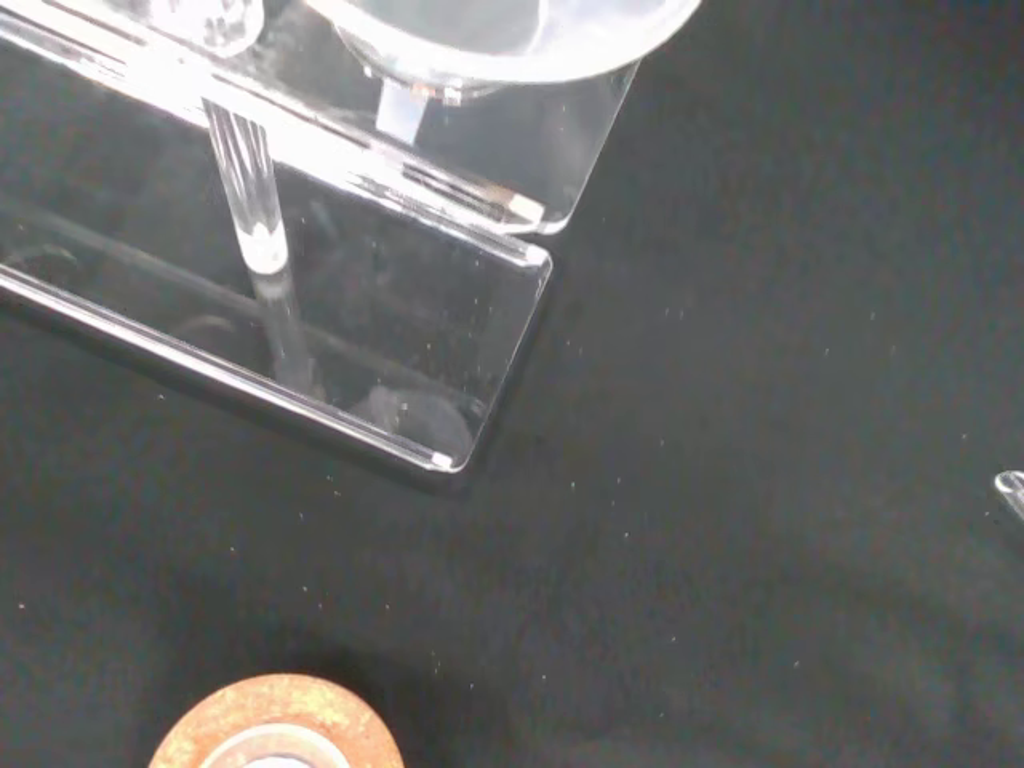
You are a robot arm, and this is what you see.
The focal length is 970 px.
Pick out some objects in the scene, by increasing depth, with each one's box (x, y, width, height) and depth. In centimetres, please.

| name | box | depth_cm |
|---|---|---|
| copper-colored metal ring | [150, 675, 253, 93] | 29.6 |
| clear acrylic rack | [0, 0, 698, 472] | 37.9 |

